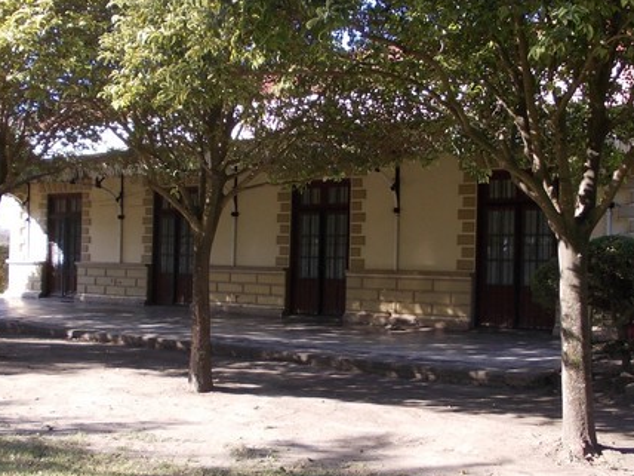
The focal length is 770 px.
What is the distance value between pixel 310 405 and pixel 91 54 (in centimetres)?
419

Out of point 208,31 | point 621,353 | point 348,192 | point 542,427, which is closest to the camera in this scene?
point 208,31

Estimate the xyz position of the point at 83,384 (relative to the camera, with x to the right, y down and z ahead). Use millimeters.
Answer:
(-2845, 1788, 9223)

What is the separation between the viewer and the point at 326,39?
5349 mm

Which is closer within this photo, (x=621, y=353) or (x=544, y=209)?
(x=544, y=209)

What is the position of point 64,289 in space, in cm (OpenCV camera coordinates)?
(-755, 155, 2267)

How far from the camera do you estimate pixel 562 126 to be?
622 cm

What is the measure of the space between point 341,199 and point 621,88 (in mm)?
9354

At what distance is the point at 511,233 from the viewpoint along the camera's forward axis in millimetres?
14658

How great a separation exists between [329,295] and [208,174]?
8.71 meters

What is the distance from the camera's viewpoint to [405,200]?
15.7 meters

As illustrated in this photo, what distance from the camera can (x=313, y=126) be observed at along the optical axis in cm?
842

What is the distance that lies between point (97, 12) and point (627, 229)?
9.53m

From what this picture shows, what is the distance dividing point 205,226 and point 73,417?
2.53 metres

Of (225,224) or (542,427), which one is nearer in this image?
(542,427)

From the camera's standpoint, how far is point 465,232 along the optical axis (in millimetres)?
14938

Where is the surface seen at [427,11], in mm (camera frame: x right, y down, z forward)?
(797, -1641, 5647)

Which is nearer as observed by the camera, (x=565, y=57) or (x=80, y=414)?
(x=565, y=57)

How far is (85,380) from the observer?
31.4 ft

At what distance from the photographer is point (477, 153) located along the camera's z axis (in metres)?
8.31

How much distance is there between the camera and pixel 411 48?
625 centimetres

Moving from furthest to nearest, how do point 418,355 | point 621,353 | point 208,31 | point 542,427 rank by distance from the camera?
point 418,355, point 621,353, point 542,427, point 208,31

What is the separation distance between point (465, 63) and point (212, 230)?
348cm
